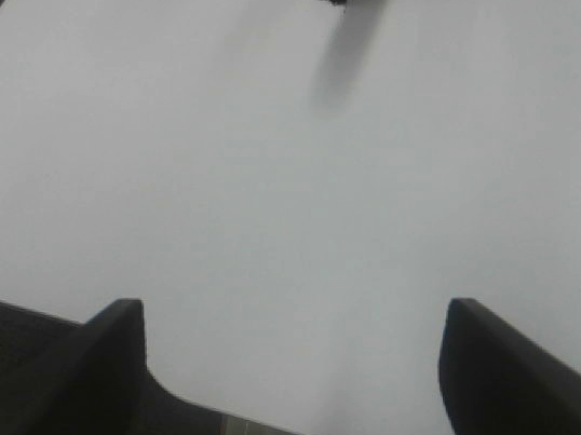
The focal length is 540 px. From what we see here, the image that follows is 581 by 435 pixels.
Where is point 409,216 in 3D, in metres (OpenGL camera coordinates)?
(0.080, 0.001, -0.362)

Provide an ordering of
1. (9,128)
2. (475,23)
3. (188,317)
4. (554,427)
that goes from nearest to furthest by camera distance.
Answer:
(554,427) < (188,317) < (9,128) < (475,23)

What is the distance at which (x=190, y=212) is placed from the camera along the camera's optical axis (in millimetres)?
353

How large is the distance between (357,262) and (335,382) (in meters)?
0.07

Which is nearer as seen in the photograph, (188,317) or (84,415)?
(84,415)

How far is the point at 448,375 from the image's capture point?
11.7 centimetres

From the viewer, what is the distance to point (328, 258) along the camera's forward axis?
0.34 metres

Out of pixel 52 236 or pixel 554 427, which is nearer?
pixel 554 427

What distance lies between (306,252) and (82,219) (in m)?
0.14

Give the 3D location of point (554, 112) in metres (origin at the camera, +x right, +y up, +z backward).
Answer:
(0.199, 0.079, -0.406)

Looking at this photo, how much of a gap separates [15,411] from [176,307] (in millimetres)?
256

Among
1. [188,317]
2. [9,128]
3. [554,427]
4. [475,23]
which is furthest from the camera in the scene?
[475,23]

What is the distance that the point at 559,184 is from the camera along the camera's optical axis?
0.38 meters

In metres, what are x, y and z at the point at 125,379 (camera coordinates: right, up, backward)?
(-0.032, -0.032, -0.107)

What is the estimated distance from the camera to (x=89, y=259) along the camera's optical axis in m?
0.34

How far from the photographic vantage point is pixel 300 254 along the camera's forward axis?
1.133 feet

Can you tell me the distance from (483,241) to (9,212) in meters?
0.30

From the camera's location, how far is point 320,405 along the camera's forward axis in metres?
0.31

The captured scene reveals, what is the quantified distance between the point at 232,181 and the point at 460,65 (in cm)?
20.4

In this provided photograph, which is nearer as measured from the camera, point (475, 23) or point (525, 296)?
point (525, 296)

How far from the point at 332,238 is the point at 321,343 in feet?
0.22

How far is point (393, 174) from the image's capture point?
37.4 centimetres

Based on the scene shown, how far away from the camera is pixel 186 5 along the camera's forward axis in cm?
42.5
